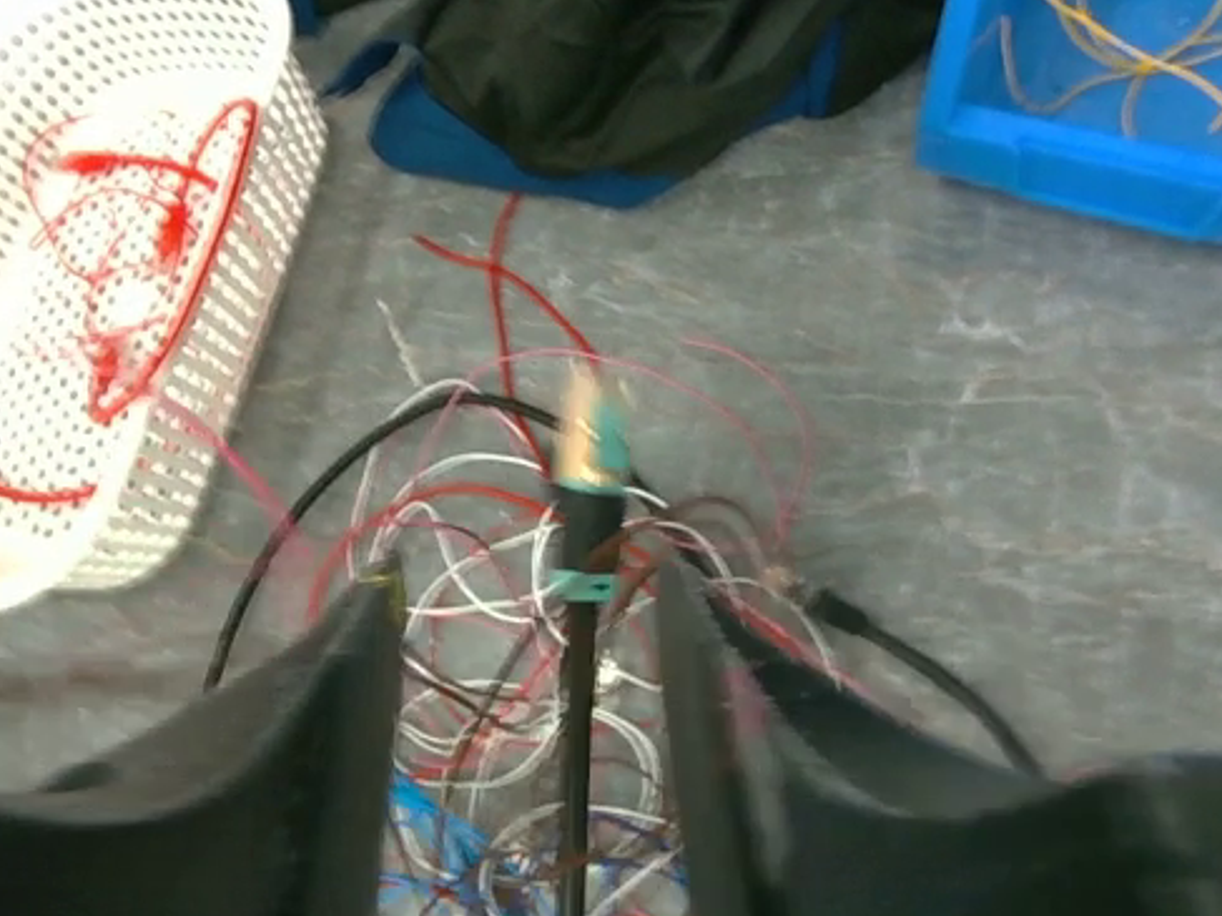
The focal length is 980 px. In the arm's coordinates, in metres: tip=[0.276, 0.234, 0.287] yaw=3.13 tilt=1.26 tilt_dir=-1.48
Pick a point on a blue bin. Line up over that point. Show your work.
Blue bin: at (1178, 176)
Spot straight below the gripper: (760, 737)
Error right in the image ≈ 0.175 m
Error up in the image ≈ 0.184 m
Image right, in the arm's axes = (cos(yaw), sin(yaw)) = (cos(3.13), sin(3.13)) = (-1.000, 0.012)
Image up, in the arm's axes = (-sin(yaw), cos(yaw)) = (-0.012, -1.000)
Move = error right × image right + error up × image up = 0.175 × (-1.000, 0.012) + 0.184 × (-0.012, -1.000) = (-0.177, -0.182) m
Target = tip + move = (0.276, 0.234) + (-0.177, -0.182) = (0.099, 0.052) m
Length of the move = √((-0.177)² + (-0.182)²) = 0.254 m
Lined up already (within 0.02 m)? 0.254 ≥ 0.02, so no
